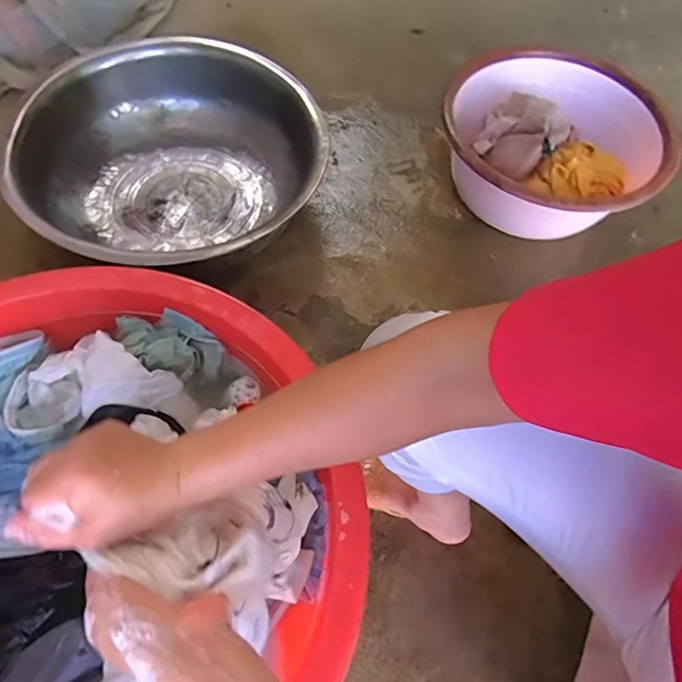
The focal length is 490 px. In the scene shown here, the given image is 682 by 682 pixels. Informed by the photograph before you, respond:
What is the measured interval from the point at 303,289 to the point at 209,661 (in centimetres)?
66.6

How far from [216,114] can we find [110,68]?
0.663ft

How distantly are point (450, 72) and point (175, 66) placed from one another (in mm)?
621

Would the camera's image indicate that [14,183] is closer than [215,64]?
Yes

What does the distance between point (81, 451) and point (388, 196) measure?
81.2 cm

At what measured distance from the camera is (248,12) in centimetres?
120.7

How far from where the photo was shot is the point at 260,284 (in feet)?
2.87

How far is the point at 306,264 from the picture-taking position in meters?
0.90

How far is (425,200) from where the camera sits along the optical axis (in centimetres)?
100.0

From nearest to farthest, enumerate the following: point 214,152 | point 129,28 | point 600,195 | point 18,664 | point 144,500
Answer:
point 144,500, point 18,664, point 600,195, point 214,152, point 129,28

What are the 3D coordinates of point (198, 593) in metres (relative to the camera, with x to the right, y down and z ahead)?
(-0.088, 0.157, 0.300)

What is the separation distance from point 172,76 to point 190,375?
62.8 cm

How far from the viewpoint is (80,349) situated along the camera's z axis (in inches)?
25.93

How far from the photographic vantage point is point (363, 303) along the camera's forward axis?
871mm

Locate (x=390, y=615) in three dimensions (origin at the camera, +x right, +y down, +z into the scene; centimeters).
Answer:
(6.5, 36.4, 64.7)

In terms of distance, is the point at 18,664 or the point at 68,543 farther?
the point at 18,664

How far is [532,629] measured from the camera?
667 millimetres

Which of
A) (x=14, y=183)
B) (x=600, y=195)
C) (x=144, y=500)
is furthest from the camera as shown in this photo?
(x=600, y=195)

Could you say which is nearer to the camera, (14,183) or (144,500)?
(144,500)

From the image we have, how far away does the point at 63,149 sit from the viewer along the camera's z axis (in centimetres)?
86.9

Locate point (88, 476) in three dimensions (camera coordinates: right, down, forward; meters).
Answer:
(-0.157, 0.084, 0.300)

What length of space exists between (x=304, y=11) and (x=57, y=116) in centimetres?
64.1

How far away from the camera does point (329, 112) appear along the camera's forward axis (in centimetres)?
108.4
